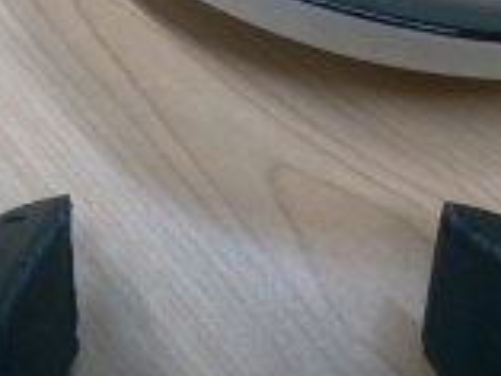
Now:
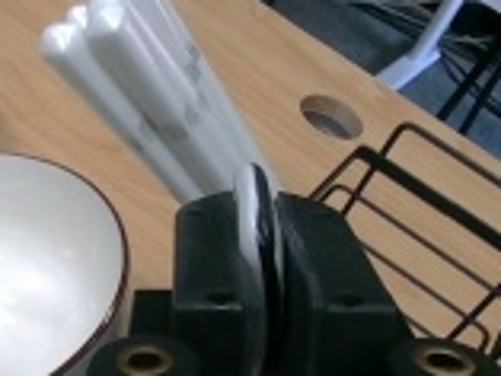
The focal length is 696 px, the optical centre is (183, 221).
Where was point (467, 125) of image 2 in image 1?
out of view
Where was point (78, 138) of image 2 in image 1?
out of view
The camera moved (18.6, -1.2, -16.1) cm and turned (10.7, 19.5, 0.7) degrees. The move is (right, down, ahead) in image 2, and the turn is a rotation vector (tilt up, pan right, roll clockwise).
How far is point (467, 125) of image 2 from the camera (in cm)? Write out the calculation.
Match in image 1: out of view, so can't triangulate
Depth by eye ≈ 170.0 cm
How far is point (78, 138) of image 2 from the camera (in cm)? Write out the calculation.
Match in image 1: out of view, so can't triangulate
Depth by eye ≈ 41.3 cm
